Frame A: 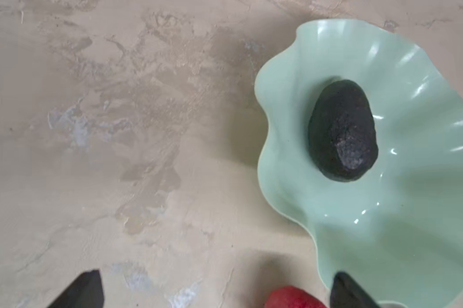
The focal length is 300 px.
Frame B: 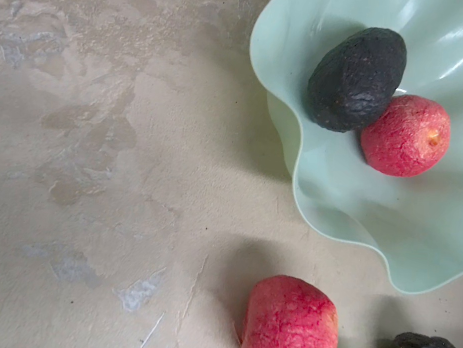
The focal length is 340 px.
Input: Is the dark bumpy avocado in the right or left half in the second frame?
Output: right
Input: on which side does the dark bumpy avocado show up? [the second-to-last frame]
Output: right
